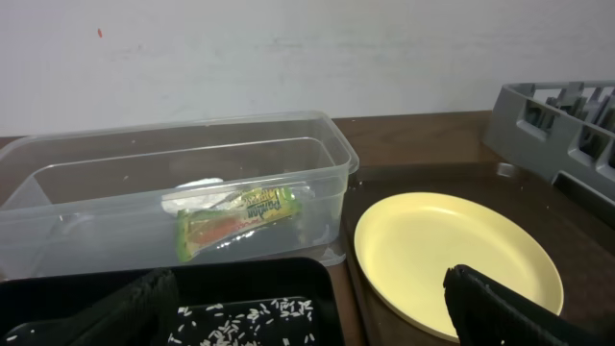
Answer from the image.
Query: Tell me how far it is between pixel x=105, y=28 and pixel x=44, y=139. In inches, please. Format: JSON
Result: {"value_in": 10.5}
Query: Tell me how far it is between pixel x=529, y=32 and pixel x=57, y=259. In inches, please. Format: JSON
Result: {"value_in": 32.0}
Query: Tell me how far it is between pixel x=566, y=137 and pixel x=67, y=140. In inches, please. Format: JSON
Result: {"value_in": 23.0}
